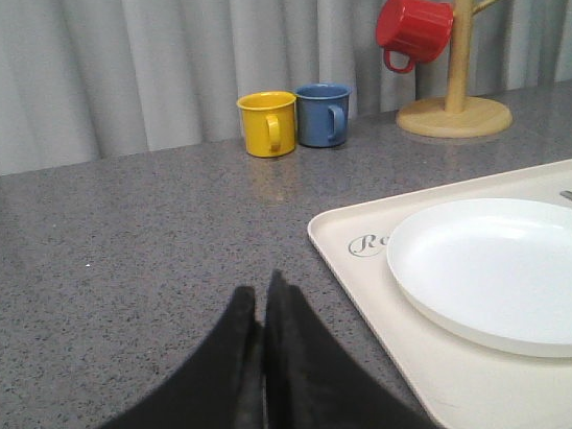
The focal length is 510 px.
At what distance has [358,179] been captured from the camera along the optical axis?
0.583 m

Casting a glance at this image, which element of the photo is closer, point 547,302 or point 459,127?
point 547,302

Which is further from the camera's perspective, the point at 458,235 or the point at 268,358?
the point at 458,235

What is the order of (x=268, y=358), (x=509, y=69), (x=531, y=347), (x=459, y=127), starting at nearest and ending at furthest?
(x=268, y=358) → (x=531, y=347) → (x=459, y=127) → (x=509, y=69)

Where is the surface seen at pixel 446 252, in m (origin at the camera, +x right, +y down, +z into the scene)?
(0.133, 0.031, 0.430)

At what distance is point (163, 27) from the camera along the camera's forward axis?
649mm

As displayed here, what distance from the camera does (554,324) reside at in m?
0.346

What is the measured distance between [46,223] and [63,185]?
10.5cm

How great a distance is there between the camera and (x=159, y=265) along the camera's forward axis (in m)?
0.452

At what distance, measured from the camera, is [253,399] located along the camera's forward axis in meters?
0.079

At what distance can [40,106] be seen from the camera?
0.649 m

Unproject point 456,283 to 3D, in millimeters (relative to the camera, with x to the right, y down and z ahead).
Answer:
(128, 52, 393)

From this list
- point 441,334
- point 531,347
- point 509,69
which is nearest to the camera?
point 531,347

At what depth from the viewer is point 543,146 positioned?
61.9 cm

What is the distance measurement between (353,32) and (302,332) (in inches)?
27.52

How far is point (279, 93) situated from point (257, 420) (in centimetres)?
63.7

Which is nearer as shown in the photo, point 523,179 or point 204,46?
point 523,179

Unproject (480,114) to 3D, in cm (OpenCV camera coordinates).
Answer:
(26.4, -13.6, 70.6)

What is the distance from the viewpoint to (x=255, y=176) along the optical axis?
613 mm

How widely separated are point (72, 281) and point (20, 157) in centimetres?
31.4

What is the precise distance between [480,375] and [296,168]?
0.361 meters

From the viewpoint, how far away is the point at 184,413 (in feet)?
0.220

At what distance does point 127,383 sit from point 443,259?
257mm
